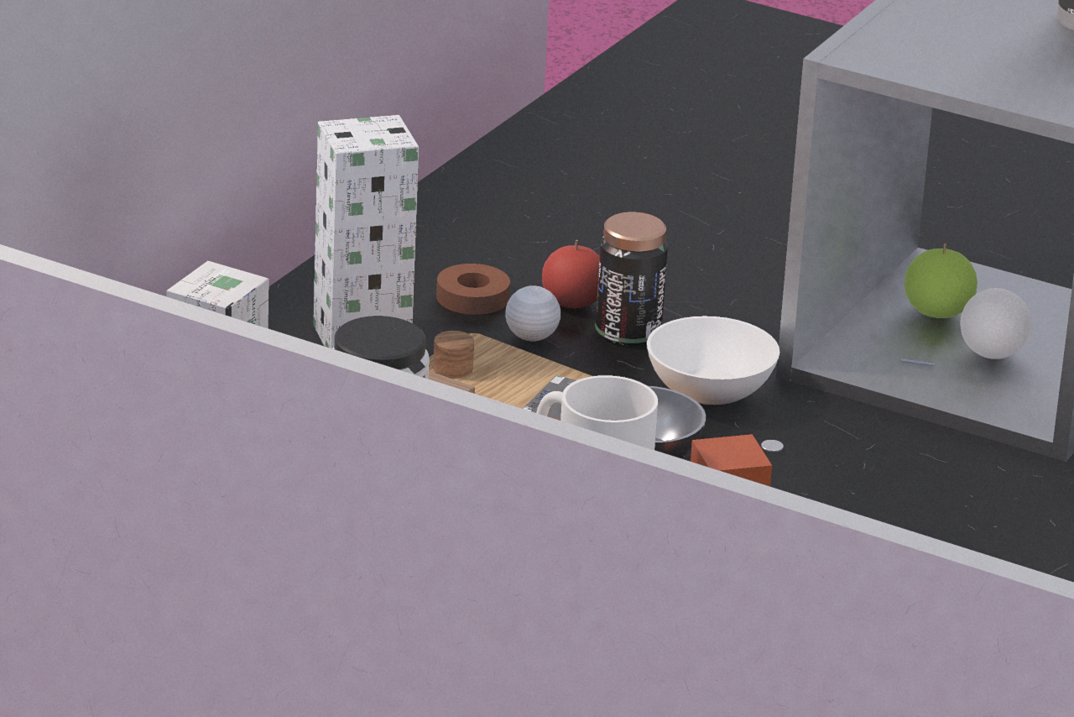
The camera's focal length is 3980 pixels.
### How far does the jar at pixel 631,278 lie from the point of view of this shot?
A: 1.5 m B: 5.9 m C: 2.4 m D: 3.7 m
D: 3.7 m

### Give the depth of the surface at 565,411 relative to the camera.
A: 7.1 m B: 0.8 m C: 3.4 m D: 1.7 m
C: 3.4 m

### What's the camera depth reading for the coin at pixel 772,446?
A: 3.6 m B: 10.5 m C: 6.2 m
A: 3.6 m

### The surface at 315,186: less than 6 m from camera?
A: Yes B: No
A: Yes

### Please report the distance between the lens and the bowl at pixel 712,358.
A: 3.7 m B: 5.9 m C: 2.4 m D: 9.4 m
A: 3.7 m

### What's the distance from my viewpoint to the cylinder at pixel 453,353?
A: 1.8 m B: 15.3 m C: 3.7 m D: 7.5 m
C: 3.7 m

